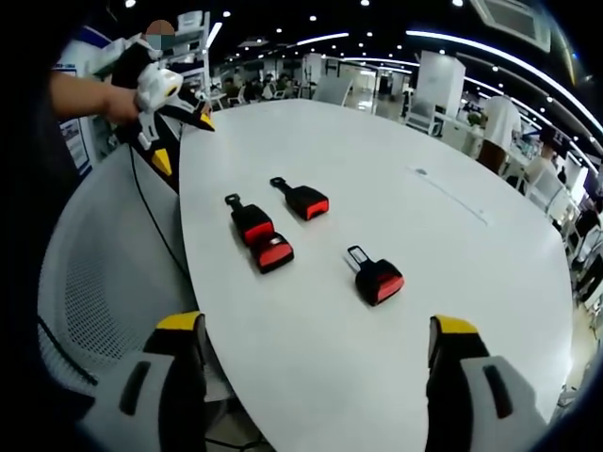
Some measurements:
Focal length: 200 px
What's the distance to the surface at column 408, row 118 from the camera position? [cm] Roughly is fine. Answer in a sentence. Answer: From the viewpoint of this photo, the surface at column 408, row 118 is 235 cm away.
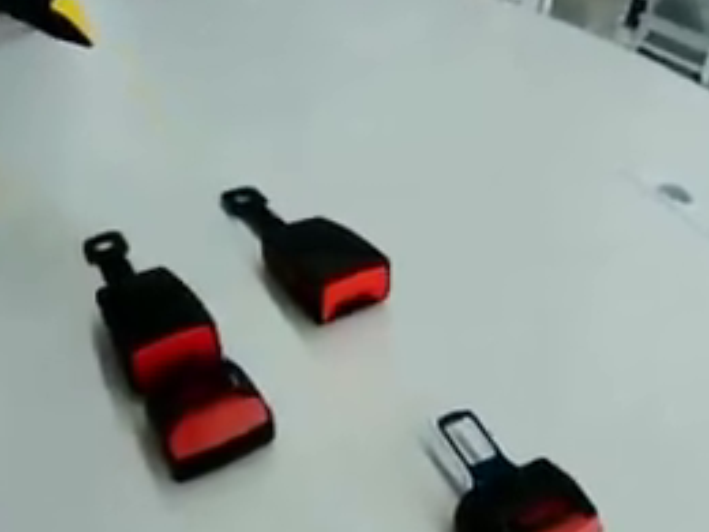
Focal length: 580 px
What's the distance to the surface at column 6, row 1 from the camera position? [cm] Roughly is fine. Answer in a sentence. Answer: From the viewpoint of this photo, the surface at column 6, row 1 is 29 cm away.
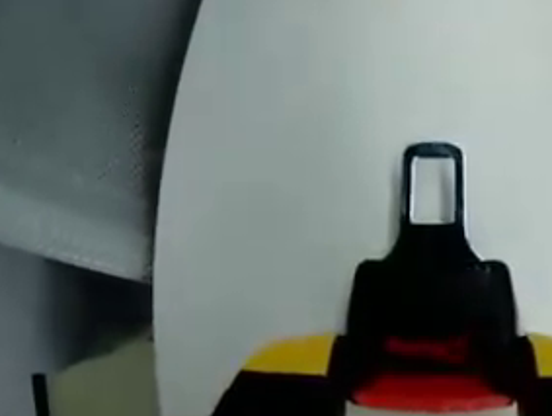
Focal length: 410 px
What's the distance to the surface at column 182, row 249 from the camera position? [cm] Roughly is fine. Answer in a sentence. Answer: From the viewpoint of this photo, the surface at column 182, row 249 is 17 cm away.
